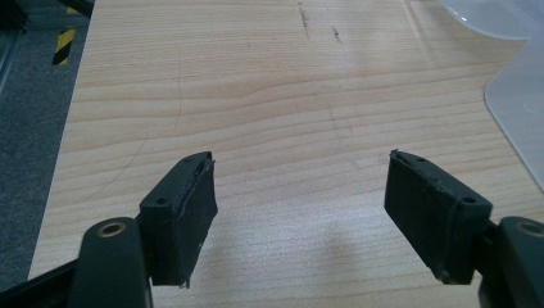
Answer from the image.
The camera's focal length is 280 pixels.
Q1. How far is the surface at (x=404, y=177) from me, looking through this camera?
A1. 8.6 cm

Q2. Is the separation between the surface at (x=503, y=143) and the camera under 9 cm? Answer yes or no.
A2. no

Q3. Compute the depth of the surface at (x=41, y=119) in camera coordinates.
A3. 78.0 cm

